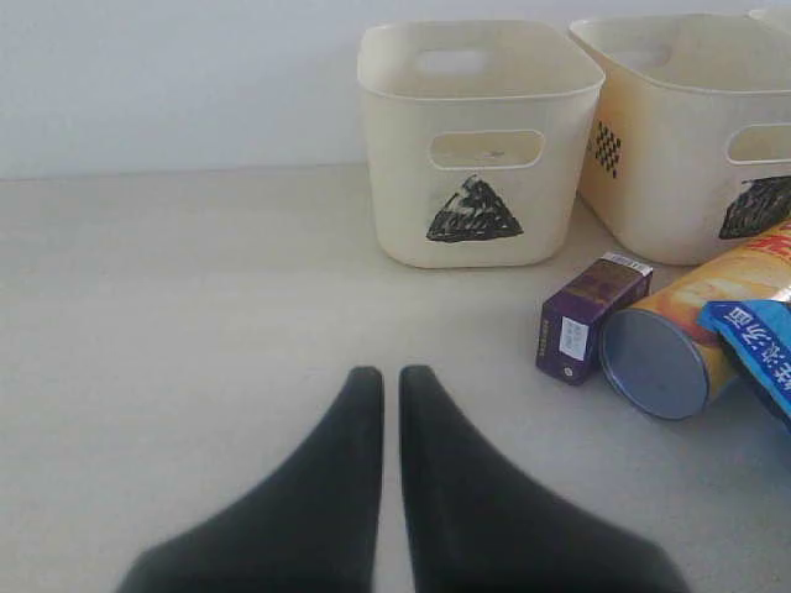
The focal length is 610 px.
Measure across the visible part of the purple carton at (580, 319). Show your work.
Real size ≈ 9.6 cm
Endpoints: (545, 372), (624, 255)
Apparent size = sqrt((624 - 545)^2 + (372 - 255)^2) = 141 px
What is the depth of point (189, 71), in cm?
61.5
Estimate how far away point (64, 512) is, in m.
0.315
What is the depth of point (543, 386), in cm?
38.2
